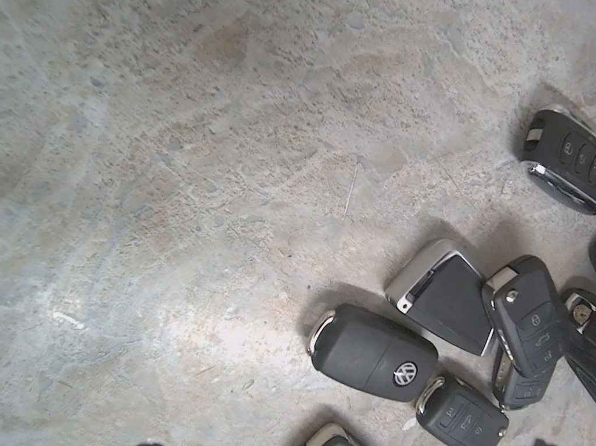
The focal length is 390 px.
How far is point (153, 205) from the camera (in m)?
0.139
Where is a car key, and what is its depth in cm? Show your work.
Position in the image: (369, 353)
Edge pixels: (356, 388), (387, 318)
Size in the image = sqrt((387 - 356)^2 + (388 - 318)^2) = 77 px
Physical size ≈ 3.4 cm
Distance from the camera = focal length * physical size / size in the image = 390 * 3.4 / 77 = 17.2 cm
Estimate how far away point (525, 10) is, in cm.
17.0
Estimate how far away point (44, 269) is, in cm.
13.2
